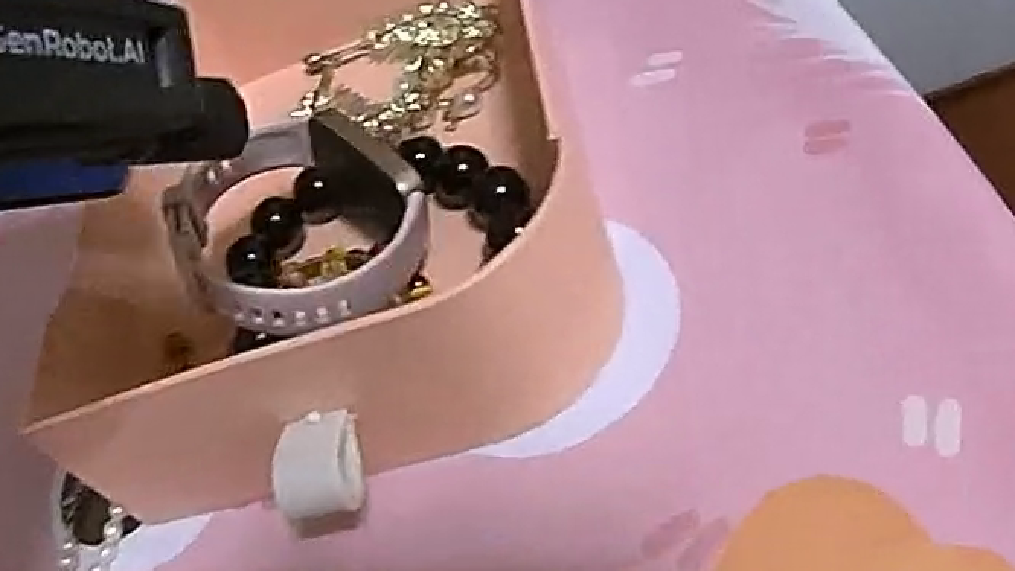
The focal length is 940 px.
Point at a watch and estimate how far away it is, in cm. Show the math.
Location: (380, 189)
Endpoints: (179, 266), (420, 185)
Span in the image = sqrt((420 - 179)^2 + (266 - 185)^2) = 254 px
Actual span ≈ 6.1 cm
Distance = focal length * actual span / span in the image = 940 * 6.1 / 254 = 22.6 cm
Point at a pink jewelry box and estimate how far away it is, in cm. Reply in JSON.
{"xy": [508, 340], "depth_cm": 18.0}
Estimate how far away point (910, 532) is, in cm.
16.0
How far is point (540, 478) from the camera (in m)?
0.197
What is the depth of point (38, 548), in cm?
24.0
